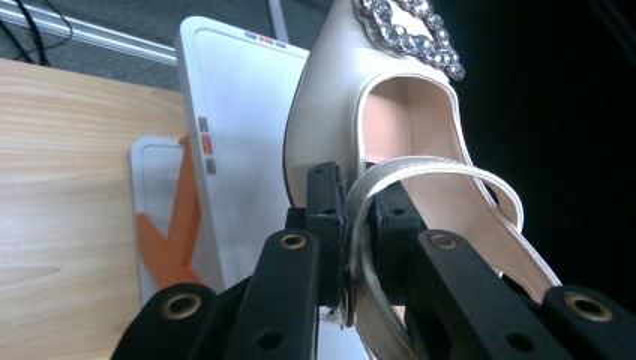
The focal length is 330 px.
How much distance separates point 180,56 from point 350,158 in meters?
0.139

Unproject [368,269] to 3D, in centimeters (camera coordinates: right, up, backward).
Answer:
(1.3, -2.3, -8.4)

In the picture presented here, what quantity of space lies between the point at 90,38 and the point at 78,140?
3.139ft

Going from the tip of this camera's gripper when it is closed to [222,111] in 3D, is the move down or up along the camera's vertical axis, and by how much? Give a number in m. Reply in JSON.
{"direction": "up", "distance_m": 0.049}

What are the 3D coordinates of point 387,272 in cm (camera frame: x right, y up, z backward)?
(1.8, -2.3, -8.3)

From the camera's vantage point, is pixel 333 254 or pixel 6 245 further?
pixel 6 245

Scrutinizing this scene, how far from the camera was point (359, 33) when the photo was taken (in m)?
0.166

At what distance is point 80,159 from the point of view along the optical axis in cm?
29.3

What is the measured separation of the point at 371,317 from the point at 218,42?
0.204m

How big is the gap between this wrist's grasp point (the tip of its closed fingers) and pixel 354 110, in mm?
44

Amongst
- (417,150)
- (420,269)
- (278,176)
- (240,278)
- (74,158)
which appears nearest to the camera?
(420,269)

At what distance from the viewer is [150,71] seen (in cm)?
110.2

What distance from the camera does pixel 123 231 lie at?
0.291 meters

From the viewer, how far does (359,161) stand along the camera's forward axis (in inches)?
4.63

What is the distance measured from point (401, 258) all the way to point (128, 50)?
50.38 inches

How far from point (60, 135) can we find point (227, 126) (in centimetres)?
20.4

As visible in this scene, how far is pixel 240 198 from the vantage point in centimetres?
17.8

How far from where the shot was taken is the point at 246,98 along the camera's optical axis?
0.701 feet

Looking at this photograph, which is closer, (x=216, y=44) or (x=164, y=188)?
(x=216, y=44)

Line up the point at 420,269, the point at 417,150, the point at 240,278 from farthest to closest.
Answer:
the point at 417,150
the point at 240,278
the point at 420,269

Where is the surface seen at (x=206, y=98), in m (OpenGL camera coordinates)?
(-0.066, 0.049, -0.192)

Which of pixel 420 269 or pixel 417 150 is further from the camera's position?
pixel 417 150

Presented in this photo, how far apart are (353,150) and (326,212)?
0.156 feet

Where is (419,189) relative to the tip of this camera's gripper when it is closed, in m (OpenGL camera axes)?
(0.043, 0.003, -0.057)

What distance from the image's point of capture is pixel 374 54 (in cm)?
16.3

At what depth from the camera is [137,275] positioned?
285 millimetres

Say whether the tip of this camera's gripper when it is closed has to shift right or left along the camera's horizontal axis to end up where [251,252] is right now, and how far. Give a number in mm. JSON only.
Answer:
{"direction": "left", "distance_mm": 44}
